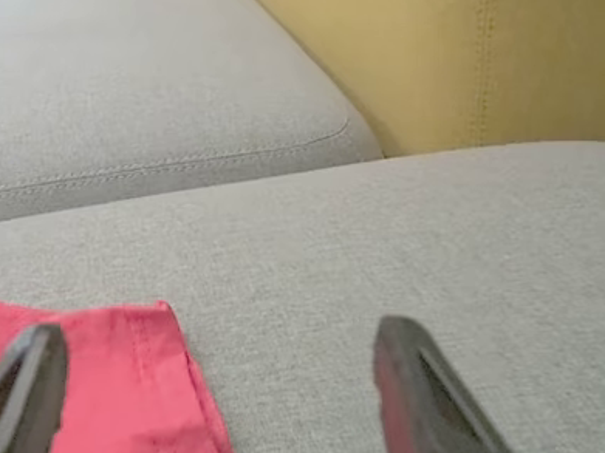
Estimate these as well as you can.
Which is at less depth: the spot at pixel (594,395) or the spot at pixel (356,153)? -> spot at pixel (594,395)
Which one is closer to the lens, the spot at pixel (604,421) or the spot at pixel (256,243), in this image? -> spot at pixel (604,421)
For the log: distance between the spot at pixel (155,311) and the spot at pixel (283,328) in centimeters? -> 5.1
